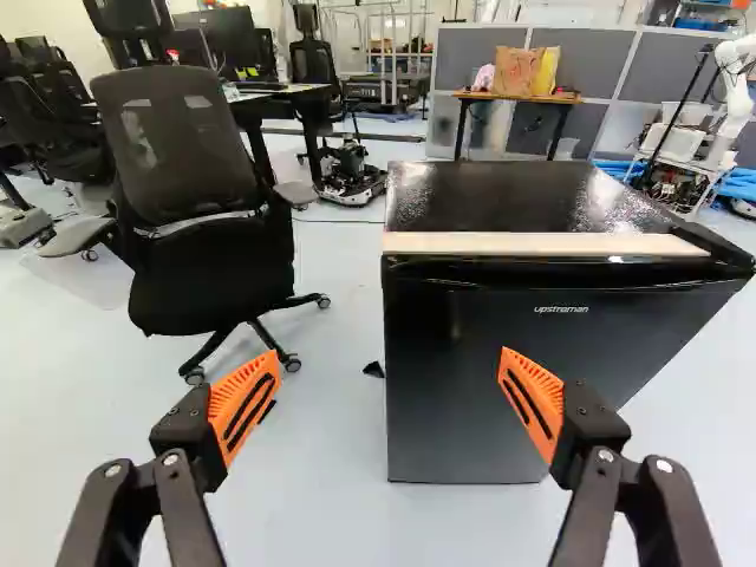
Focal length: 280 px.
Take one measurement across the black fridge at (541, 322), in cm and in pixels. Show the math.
Real size ≈ 43.7 cm
Endpoints: (384, 322), (705, 322)
Apparent size = 705 - 384 = 321 px
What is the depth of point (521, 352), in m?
0.416
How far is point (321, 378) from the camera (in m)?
1.098
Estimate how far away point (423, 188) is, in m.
0.505
